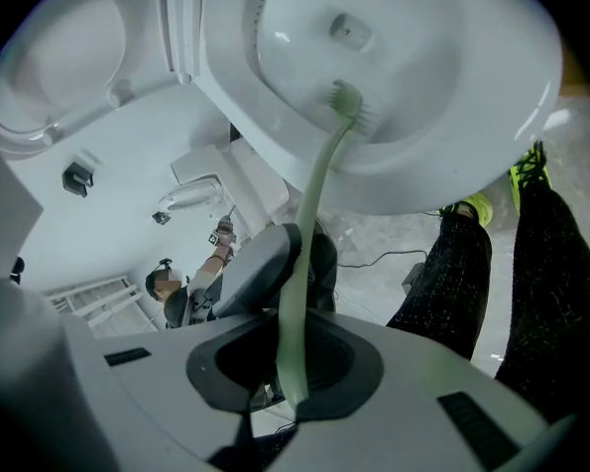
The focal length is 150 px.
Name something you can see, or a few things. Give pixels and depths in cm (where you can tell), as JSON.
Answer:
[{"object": "bristles", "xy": [349, 100]}, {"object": "handle", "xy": [297, 310], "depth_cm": 9.0}, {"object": "toilet bowl", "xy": [491, 72]}]

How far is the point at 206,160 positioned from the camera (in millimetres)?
806

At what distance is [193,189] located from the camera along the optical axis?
31.85 inches

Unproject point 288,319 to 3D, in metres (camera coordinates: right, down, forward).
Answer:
(-0.004, 0.053, 0.088)

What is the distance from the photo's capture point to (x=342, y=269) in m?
1.148

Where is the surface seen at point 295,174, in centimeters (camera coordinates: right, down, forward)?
(0.1, -8.0, 18.4)

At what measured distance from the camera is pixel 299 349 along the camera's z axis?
0.080 meters

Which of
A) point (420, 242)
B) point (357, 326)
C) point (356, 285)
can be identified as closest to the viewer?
point (357, 326)

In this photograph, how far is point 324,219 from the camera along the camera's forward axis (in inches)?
39.30

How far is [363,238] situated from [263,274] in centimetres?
83.4

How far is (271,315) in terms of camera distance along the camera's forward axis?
0.287ft

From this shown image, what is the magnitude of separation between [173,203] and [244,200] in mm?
492

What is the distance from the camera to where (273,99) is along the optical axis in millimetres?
202

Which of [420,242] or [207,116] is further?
[207,116]

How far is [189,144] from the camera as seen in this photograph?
865 mm

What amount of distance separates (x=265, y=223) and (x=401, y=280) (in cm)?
95.3

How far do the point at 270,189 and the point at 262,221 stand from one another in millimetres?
236

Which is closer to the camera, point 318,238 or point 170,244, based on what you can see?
point 318,238
